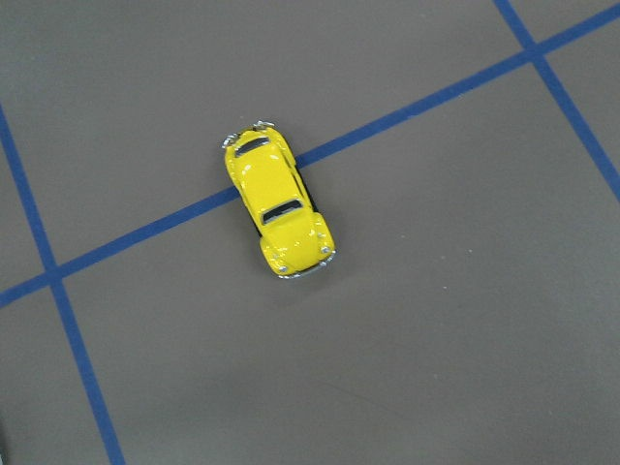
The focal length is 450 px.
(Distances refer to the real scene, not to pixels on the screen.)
Distance (point <588, 179>, point <520, 340>):
4.8 inches.
distance point <242, 112> to point <461, 248>:
7.5 inches.
point <236, 345> distance to camera:
12.4 inches.
